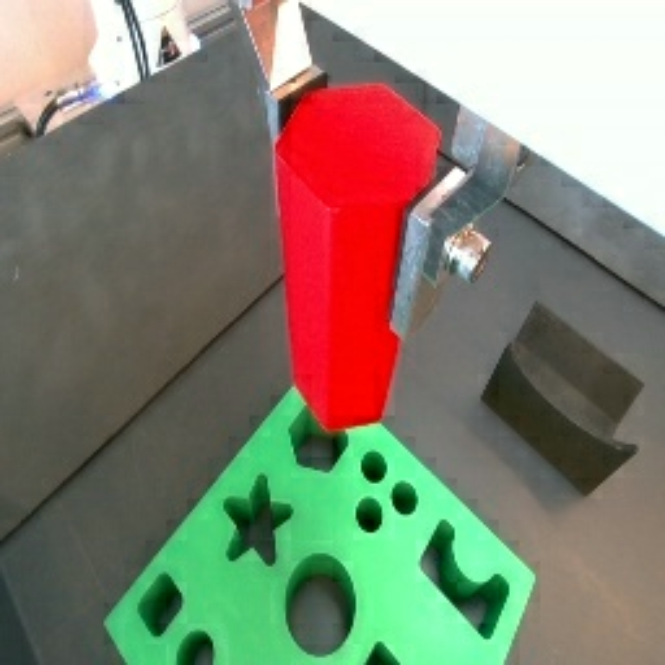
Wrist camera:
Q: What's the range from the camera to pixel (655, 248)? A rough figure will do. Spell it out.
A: Fifty-five centimetres.
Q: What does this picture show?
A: A gripper holds a red hexagonal block above a green board with variously shaped holes, with a dark block with a curved cutout lying nearby on a dark surface.
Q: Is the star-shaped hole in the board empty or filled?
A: Empty
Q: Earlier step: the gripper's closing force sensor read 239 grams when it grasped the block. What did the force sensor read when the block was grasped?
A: It read 239 grams.
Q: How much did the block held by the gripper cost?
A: Can't tell from the photo.
